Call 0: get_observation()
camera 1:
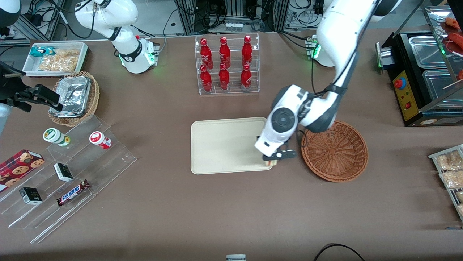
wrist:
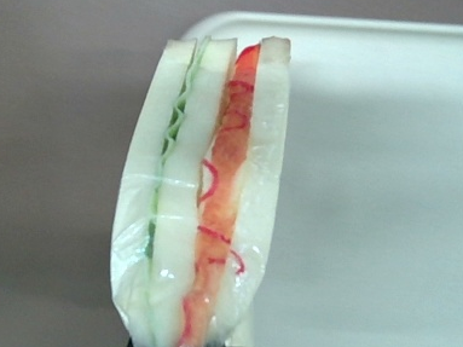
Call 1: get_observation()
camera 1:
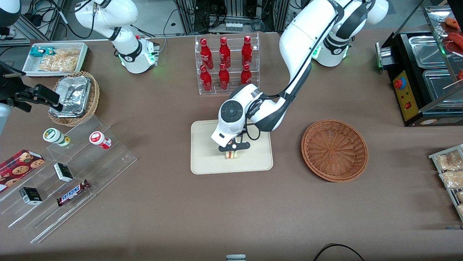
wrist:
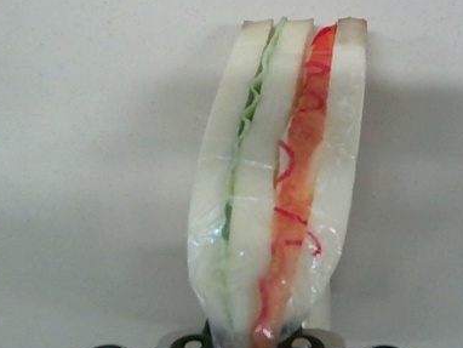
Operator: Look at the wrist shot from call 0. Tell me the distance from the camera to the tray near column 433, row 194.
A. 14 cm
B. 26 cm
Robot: B
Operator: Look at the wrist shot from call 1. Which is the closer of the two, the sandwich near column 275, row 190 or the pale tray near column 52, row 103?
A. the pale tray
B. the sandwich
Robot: B
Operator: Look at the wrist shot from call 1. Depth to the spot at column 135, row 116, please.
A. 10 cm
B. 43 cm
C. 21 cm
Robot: C
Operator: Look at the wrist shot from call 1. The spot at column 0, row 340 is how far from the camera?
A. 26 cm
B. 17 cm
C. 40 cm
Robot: A
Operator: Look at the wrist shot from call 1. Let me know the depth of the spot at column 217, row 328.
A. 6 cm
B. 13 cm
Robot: B
